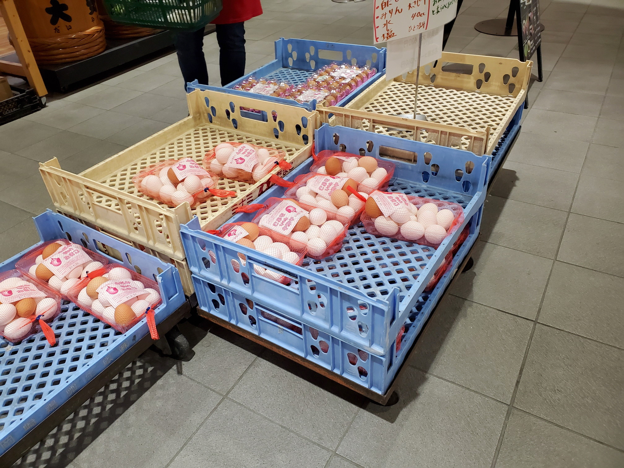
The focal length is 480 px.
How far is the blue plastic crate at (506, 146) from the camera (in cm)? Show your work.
Endpoints: (522, 103), (488, 182)
True size ~ 42.4 cm
Size in pixels = sqrt((522 - 488)**2 + (182 - 103)**2) = 86 px
Distance = focal length * true size / size in pixels = 480 * 42.4 / 86 = 236.7 cm
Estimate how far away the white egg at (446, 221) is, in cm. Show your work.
Endpoints: (450, 210), (440, 225)
True size ~ 6.4 cm
Size in pixels = sqrt((450 - 440)**2 + (225 - 210)**2) = 18 px
Distance = focal length * true size / size in pixels = 480 * 6.4 / 18 = 170.7 cm
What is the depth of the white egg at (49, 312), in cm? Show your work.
Endpoints: (35, 308), (57, 308)
True size ~ 7.5 cm
Size in pixels = 57 - 35 = 22 px
Distance = focal length * true size / size in pixels = 480 * 7.5 / 22 = 163.6 cm
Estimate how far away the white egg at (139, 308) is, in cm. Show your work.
Endpoints: (133, 311), (147, 302)
True size ~ 5.6 cm
Size in pixels = sqrt((147 - 133)**2 + (311 - 302)**2) = 17 px
Distance = focal length * true size / size in pixels = 480 * 5.6 / 17 = 158.1 cm
